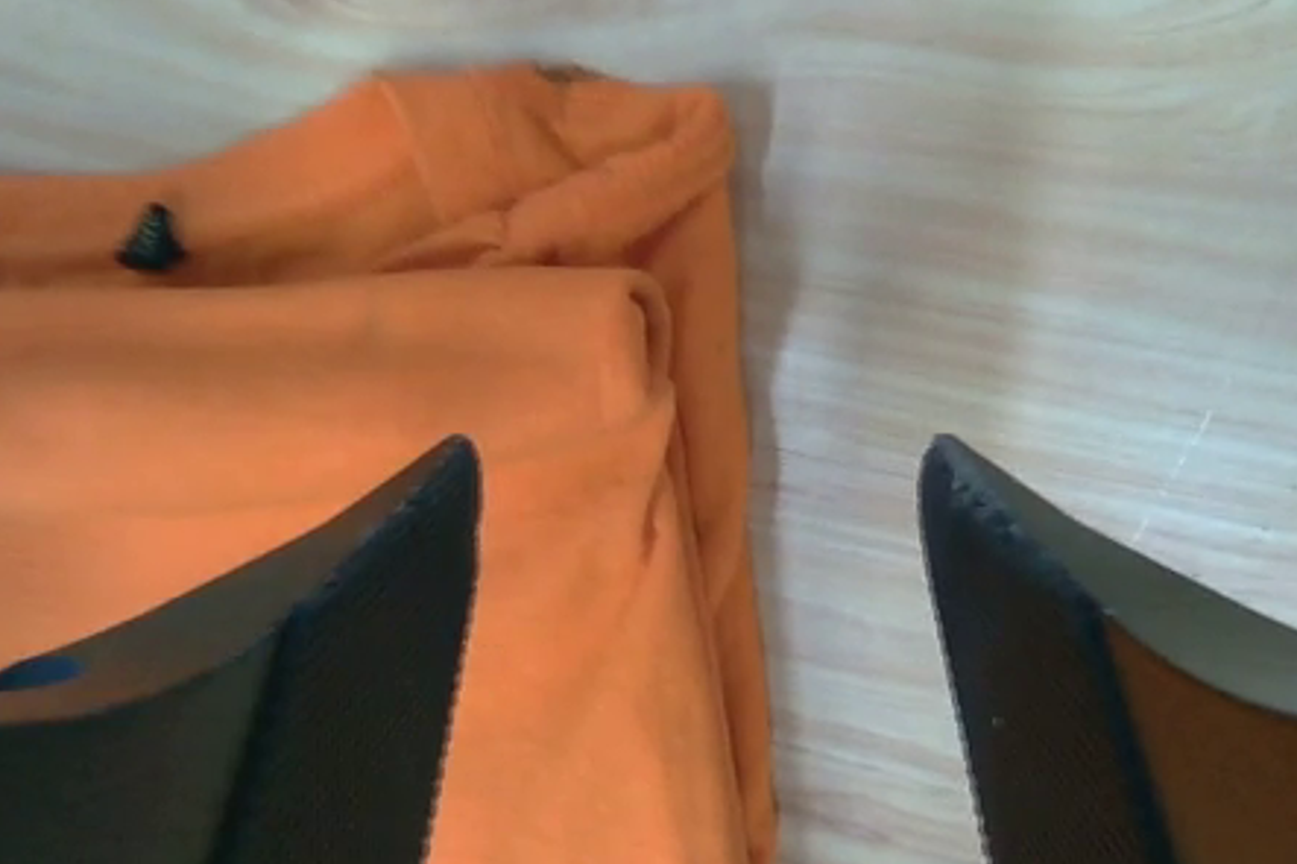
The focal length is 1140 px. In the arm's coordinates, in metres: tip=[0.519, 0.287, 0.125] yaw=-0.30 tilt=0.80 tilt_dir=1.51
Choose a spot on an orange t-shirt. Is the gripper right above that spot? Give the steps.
Orange t-shirt: pixel (42, 434)
Spot straight below the gripper: (814, 365)
Offset right in the picture ≈ -0.151 m
Offset up in the picture ≈ -0.012 m
Picture right, in the arm's axes = (cos(yaw), sin(yaw)) = (cos(-0.30), sin(-0.30)) = (0.955, -0.296)
Picture up, in the arm's axes = (-sin(yaw), cos(yaw)) = (0.296, 0.955)
Move = offset right × picture right + offset up × picture up = -0.151 × (0.955, -0.296) + (-0.012) × (0.296, 0.955) = (-0.148, 0.033) m
Target = tip + move = (0.519, 0.287) + (-0.148, 0.033) = (0.371, 0.320) m
Distance to move = √((-0.148)² + 0.033²) = 0.152 m
Lined up (within 0.02 m)? 0.152 ≥ 0.02, so no
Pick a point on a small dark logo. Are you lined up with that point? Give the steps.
Small dark logo: pixel (153, 250)
Spot straight below the gripper: (814, 365)
Offset right in the picture ≈ -0.151 m
Offset up in the picture ≈ 0.024 m
Picture right, in the arm's axes = (cos(yaw), sin(yaw)) = (cos(-0.30), sin(-0.30)) = (0.955, -0.296)
Picture up, in the arm's axes = (-sin(yaw), cos(yaw)) = (0.296, 0.955)
Move = offset right × picture right + offset up × picture up = -0.151 × (0.955, -0.296) + 0.024 × (0.296, 0.955) = (-0.137, 0.068) m
Target = tip + move = (0.519, 0.287) + (-0.137, 0.068) = (0.382, 0.355) m
Distance to move = √((-0.137)² + 0.068²) = 0.153 m
Lined up (within 0.02 m)? 0.153 ≥ 0.02, so no
